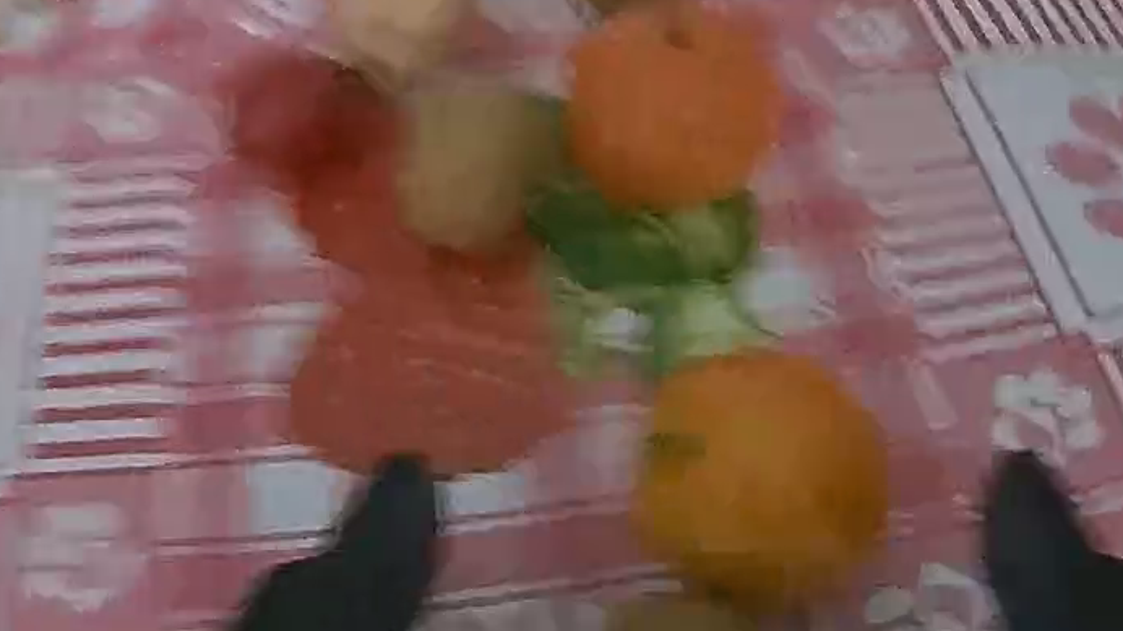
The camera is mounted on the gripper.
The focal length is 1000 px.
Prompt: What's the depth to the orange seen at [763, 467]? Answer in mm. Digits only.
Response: 119

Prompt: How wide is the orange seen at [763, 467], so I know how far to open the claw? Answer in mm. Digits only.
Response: 32

